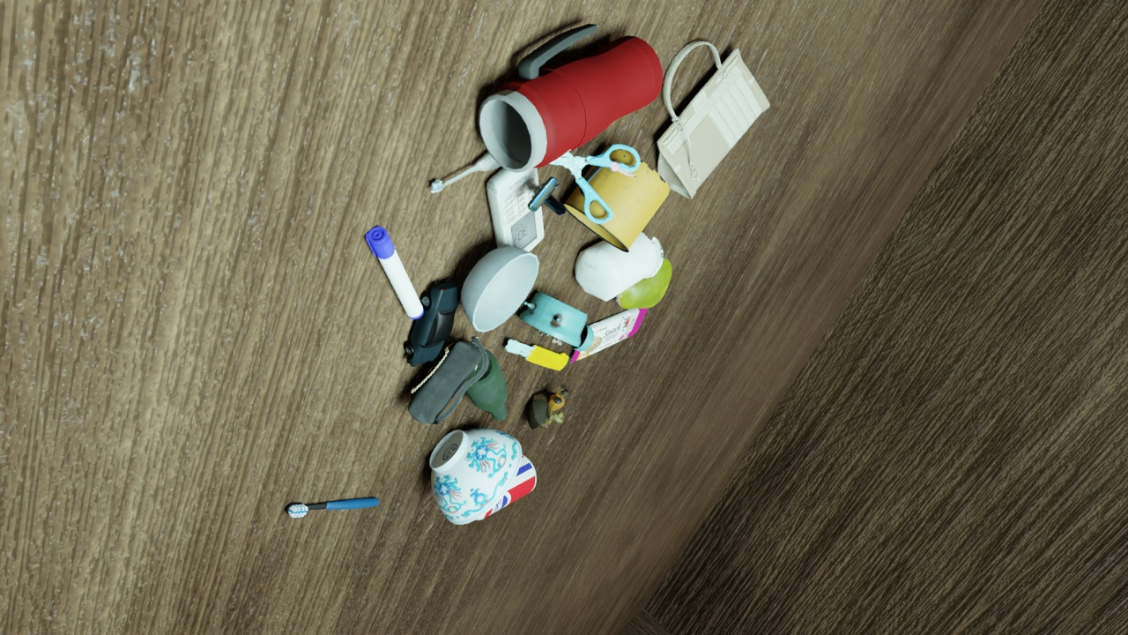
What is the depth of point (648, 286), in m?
1.247
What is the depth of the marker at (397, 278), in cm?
81.9
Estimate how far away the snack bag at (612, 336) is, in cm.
133.8
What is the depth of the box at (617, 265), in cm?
113.8
